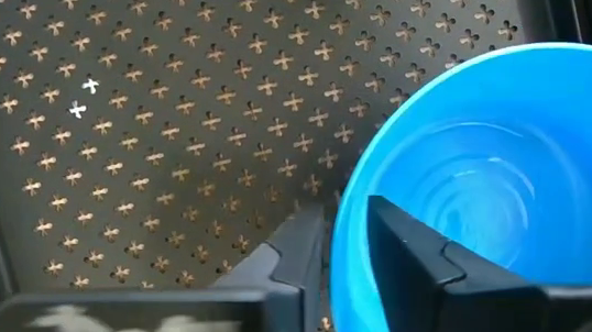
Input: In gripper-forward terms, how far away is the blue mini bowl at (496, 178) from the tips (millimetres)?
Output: About 26 mm
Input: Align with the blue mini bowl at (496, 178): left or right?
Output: Right
